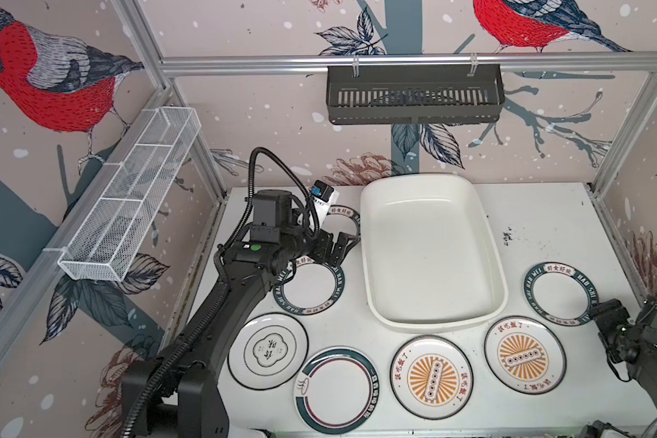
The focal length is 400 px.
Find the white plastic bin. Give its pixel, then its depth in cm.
(432, 259), 105.9 cm
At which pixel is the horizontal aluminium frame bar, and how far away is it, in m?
(627, 61), 0.949 m
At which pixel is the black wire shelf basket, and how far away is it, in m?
(357, 94), 0.956 m
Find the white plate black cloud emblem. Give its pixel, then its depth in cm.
(267, 351), 90.5 cm
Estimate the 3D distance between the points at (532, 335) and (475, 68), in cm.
63.5
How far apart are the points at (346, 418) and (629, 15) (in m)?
1.065
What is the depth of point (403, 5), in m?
0.879
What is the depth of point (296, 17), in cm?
89.8
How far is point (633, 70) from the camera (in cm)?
96.3
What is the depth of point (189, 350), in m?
0.453
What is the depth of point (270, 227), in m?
0.644
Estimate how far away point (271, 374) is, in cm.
86.7
